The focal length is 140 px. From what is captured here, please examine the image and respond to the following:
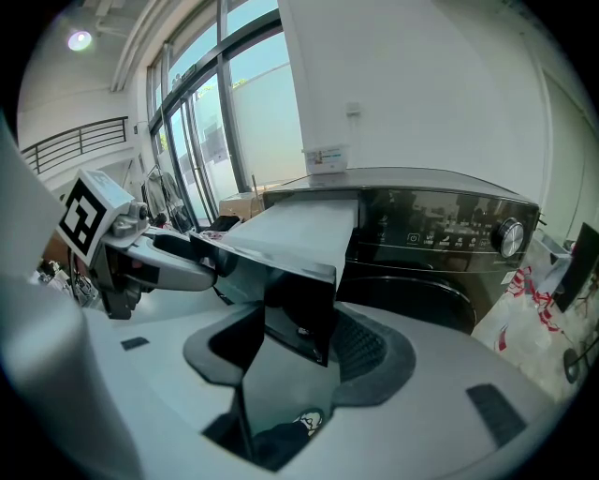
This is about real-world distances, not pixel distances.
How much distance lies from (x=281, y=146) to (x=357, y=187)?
4.338 feet

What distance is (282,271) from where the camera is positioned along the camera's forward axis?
0.286 ft

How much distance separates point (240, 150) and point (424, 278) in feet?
6.122

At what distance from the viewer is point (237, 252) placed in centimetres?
11.0

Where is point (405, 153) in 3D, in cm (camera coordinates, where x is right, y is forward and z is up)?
(68.3, 70.8, 52.1)

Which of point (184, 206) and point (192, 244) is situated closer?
point (192, 244)

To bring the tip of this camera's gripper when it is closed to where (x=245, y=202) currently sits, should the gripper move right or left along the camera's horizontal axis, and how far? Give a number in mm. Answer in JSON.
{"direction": "left", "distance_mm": 461}

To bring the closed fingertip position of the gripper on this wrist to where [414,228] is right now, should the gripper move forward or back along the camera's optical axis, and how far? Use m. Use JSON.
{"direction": "forward", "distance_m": 0.070}

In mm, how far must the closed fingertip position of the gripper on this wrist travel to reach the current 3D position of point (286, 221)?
92

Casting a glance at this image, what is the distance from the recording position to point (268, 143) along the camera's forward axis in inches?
50.16

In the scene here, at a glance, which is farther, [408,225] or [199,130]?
[199,130]

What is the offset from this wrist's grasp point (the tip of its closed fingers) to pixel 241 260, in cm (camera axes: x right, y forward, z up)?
(-4.0, 0.2, 3.2)

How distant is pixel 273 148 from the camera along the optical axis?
1.276m

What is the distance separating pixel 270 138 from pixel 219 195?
117.9 centimetres

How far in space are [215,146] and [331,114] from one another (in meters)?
1.555

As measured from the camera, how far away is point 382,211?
0.630 feet

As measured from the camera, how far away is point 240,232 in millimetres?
167

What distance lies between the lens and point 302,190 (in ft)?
0.817

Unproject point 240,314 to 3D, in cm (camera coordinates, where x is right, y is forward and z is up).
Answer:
(-3.2, 6.7, -4.3)

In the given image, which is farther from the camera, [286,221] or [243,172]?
[243,172]

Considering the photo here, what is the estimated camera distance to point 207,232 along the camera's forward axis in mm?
1104

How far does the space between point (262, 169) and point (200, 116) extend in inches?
53.46

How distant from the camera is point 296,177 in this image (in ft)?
4.356

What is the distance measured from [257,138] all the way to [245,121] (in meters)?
0.270

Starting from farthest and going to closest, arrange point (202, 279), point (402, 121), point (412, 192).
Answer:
point (402, 121)
point (412, 192)
point (202, 279)

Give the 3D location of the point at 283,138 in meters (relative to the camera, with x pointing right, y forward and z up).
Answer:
(-0.156, 1.189, 0.912)

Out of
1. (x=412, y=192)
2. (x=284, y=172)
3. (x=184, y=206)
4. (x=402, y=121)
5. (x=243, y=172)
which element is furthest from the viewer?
(x=184, y=206)
